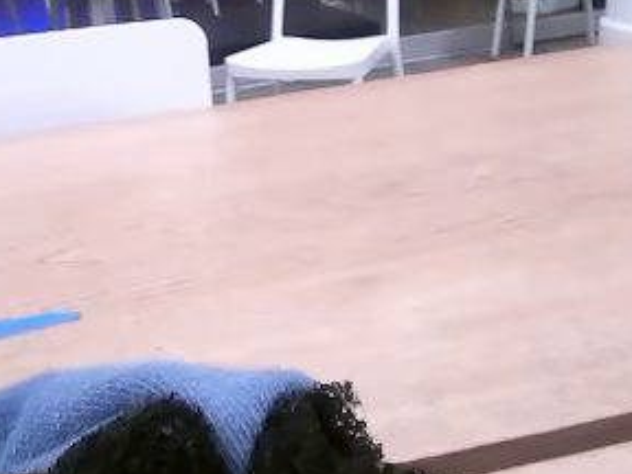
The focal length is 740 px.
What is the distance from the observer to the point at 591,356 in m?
0.344

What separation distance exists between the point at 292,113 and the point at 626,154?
0.938 feet

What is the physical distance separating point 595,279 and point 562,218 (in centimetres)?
7.2

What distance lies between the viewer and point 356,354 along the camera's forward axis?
346 millimetres

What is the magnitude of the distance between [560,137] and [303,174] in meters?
0.197

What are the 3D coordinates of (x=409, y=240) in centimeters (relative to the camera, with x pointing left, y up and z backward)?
(-5.3, -0.1, -44.7)

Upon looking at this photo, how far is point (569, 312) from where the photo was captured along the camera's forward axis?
1.225ft

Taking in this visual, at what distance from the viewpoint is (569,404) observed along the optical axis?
31.5 cm

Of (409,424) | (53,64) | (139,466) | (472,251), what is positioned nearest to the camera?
(139,466)

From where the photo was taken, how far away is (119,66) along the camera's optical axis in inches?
28.99

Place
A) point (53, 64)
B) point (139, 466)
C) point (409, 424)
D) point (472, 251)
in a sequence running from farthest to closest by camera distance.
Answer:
point (53, 64)
point (472, 251)
point (409, 424)
point (139, 466)

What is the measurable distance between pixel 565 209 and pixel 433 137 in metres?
0.160

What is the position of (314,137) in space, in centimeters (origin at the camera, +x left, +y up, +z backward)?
(0.0, 8.4, -63.4)

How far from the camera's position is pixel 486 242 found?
44.0 cm

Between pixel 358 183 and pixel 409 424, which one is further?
pixel 358 183

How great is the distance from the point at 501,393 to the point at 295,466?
242 millimetres

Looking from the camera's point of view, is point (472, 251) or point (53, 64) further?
point (53, 64)

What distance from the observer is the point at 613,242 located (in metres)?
0.434

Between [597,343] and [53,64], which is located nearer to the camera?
[597,343]

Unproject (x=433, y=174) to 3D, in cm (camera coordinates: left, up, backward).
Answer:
(-8.1, 4.5, -54.0)

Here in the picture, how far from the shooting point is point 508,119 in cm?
64.1

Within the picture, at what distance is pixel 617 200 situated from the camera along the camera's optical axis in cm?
48.3

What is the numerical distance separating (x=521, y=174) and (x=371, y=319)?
21.1 centimetres
